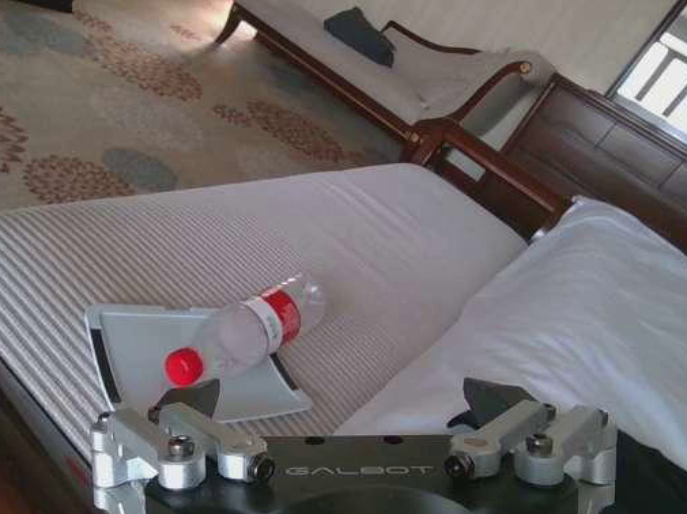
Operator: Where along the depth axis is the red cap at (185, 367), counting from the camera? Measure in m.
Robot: 0.451
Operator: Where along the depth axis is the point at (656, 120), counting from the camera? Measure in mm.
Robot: 3065
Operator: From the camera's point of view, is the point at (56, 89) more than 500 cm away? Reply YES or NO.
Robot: NO
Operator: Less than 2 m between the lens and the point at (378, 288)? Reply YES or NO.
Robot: YES
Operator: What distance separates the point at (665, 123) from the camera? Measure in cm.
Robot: 304.6
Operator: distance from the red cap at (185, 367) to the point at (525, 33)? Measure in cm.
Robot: 342.8
